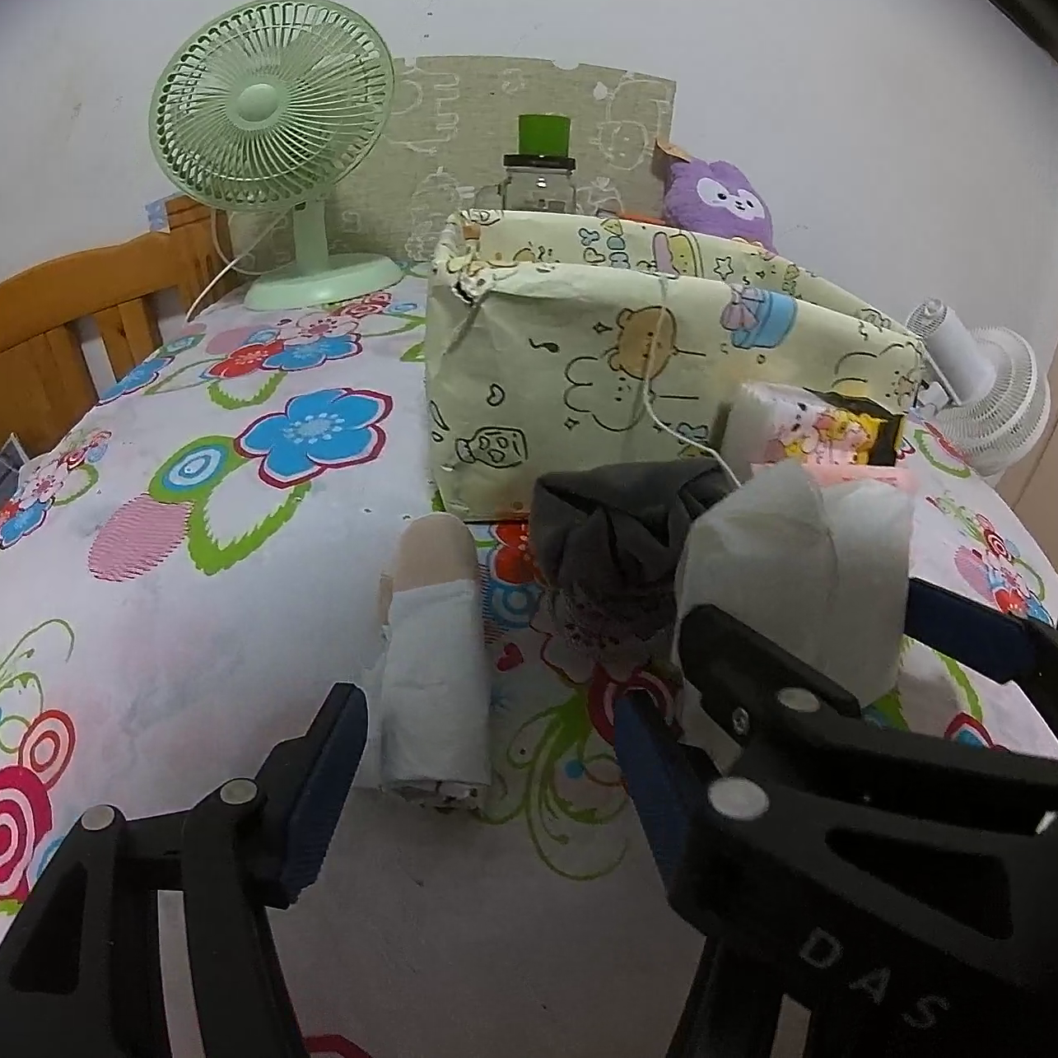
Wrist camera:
the rolled white cloth real width: 0.029 m
the rolled white cloth camera depth: 0.124 m
